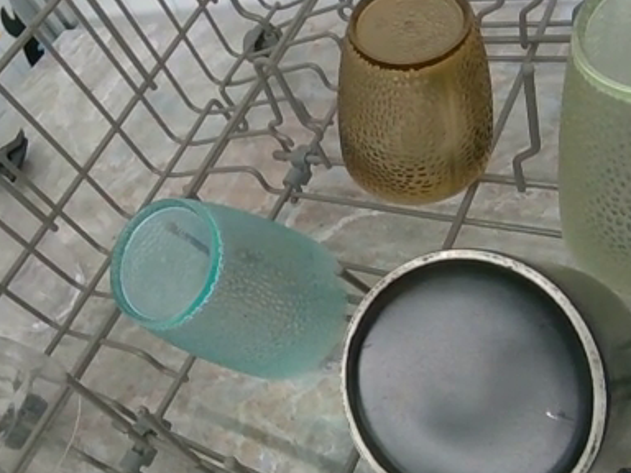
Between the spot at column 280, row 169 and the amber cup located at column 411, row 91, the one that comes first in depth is the amber cup located at column 411, row 91.
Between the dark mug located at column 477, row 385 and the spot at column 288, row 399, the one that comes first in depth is the dark mug located at column 477, row 385.
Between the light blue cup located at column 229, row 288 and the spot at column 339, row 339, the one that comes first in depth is the light blue cup located at column 229, row 288.
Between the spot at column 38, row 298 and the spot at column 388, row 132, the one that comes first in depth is the spot at column 388, row 132.
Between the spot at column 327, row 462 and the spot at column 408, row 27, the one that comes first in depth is the spot at column 408, row 27.
